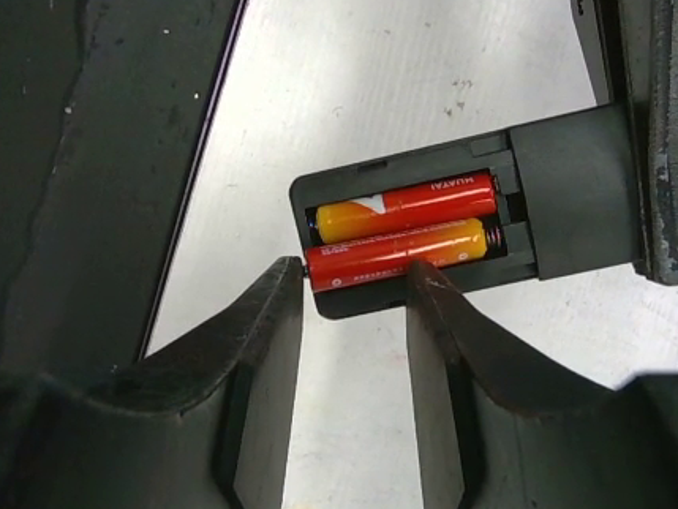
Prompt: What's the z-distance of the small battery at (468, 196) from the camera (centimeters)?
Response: That's 14.5 cm.

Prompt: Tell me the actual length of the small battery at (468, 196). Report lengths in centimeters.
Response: I'd guess 4.5 cm.

